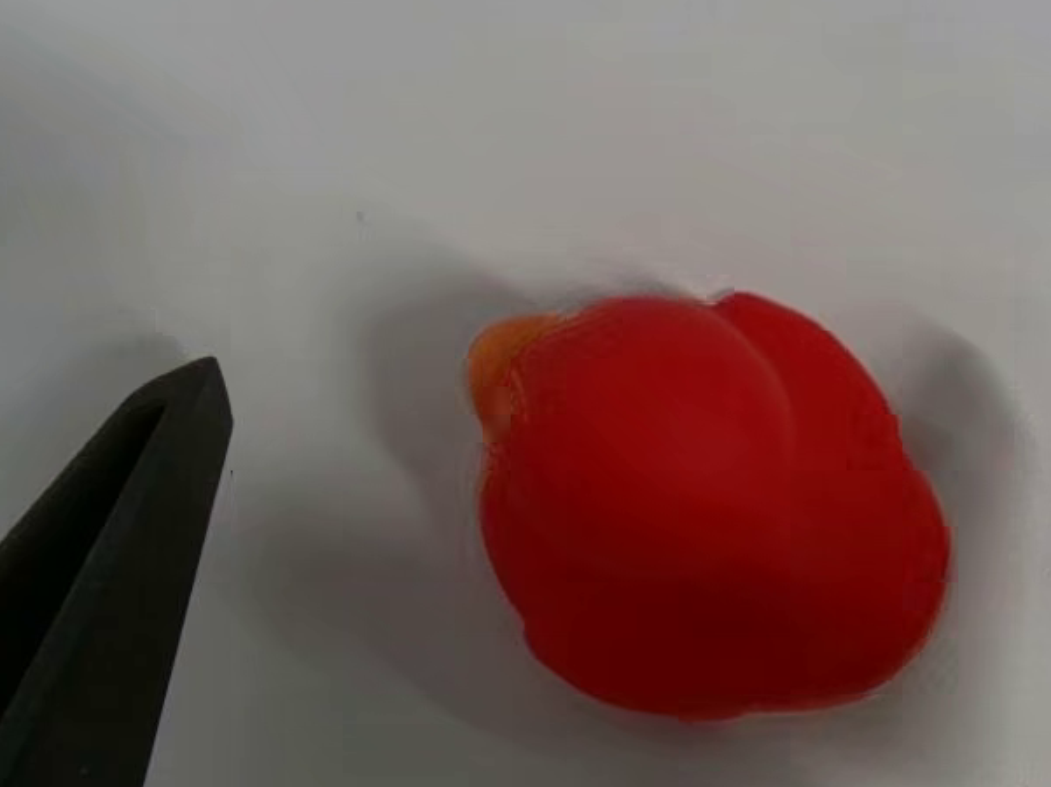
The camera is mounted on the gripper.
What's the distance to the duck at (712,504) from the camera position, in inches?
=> 4.0 in
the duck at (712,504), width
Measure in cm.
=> 4.6 cm
